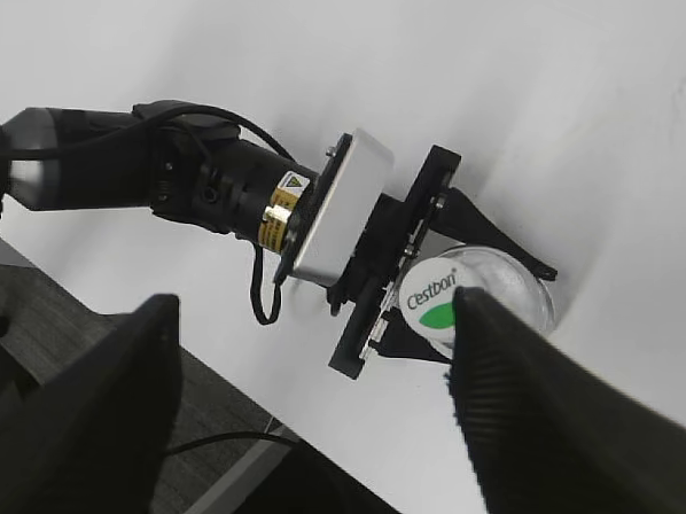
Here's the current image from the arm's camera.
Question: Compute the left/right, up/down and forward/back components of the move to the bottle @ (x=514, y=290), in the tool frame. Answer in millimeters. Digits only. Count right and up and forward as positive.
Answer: (94, -66, 122)

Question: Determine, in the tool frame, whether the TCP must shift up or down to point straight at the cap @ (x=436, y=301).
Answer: down

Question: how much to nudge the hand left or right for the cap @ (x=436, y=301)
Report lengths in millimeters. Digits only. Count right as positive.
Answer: 47

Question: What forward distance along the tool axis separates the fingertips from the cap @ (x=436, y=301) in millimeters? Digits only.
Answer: 82

